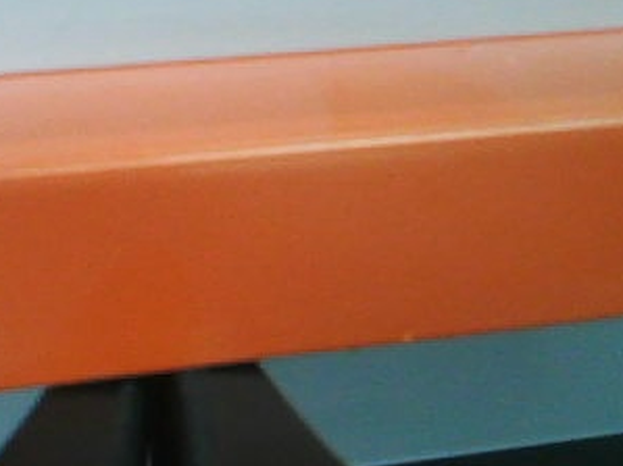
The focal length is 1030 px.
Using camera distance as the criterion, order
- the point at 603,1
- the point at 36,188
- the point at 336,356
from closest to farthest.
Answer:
1. the point at 36,188
2. the point at 603,1
3. the point at 336,356

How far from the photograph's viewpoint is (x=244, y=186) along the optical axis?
0.300 ft

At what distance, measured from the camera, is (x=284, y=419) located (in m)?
0.089

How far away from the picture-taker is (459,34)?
124 millimetres

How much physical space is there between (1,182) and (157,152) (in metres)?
0.014

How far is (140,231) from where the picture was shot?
0.090m

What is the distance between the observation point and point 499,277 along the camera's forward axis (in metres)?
0.102

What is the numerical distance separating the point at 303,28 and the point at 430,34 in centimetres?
1.6

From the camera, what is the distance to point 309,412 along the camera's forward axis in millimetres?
189

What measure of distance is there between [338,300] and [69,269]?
0.082ft

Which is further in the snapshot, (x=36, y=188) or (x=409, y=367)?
(x=409, y=367)

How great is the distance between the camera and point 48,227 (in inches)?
3.44

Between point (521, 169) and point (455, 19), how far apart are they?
0.031m

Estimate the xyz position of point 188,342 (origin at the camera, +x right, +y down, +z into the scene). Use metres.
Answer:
(-0.011, 0.010, 0.093)

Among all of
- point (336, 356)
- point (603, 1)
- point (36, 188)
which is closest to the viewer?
point (36, 188)

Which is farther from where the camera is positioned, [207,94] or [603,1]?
[603,1]

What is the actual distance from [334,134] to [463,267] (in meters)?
0.018

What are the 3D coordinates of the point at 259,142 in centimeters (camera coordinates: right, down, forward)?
(-0.5, -0.8, 9.2)

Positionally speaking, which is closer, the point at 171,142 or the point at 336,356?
the point at 171,142

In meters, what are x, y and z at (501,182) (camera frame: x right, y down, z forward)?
(0.017, -0.005, 0.098)

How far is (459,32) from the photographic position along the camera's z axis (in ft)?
0.405

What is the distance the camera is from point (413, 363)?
19.5 centimetres

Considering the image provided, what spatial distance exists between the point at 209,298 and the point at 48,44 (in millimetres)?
37
